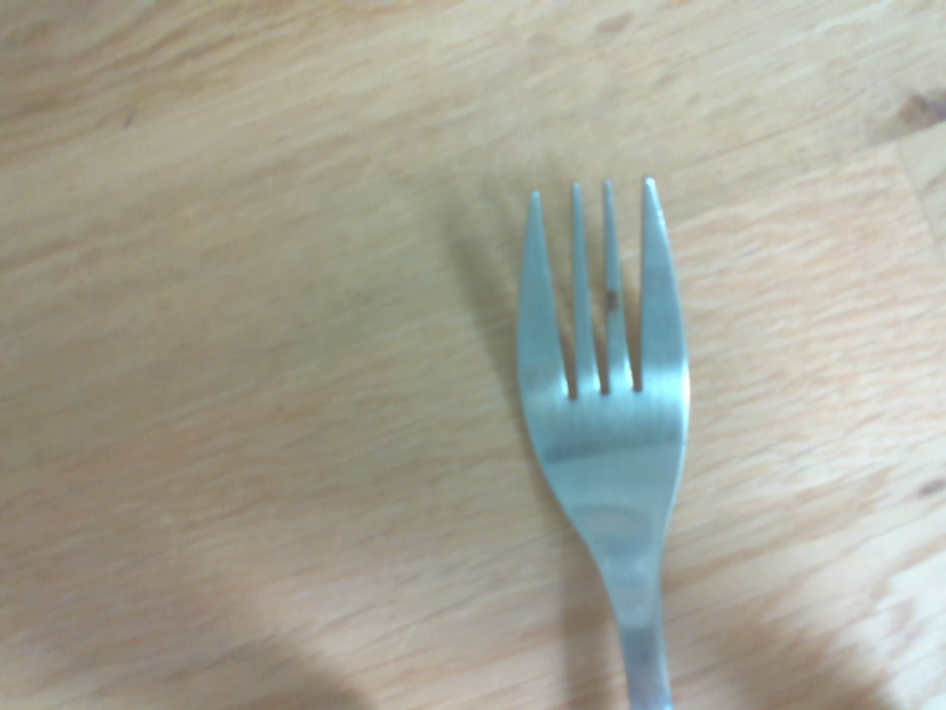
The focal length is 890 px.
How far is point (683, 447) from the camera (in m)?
0.151
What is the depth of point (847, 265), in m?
0.155
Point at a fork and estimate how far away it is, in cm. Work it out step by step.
Position in the image: (609, 447)
Edges: (537, 455), (685, 441)
Span in pixels = √((685 − 537)² + (455 − 441)²) = 149 px
Physical span ≈ 2.5 cm
Distance = focal length × physical span ÷ span in pixels = 890 × 2.5 ÷ 149 = 14.9 cm
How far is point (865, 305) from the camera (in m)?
0.154
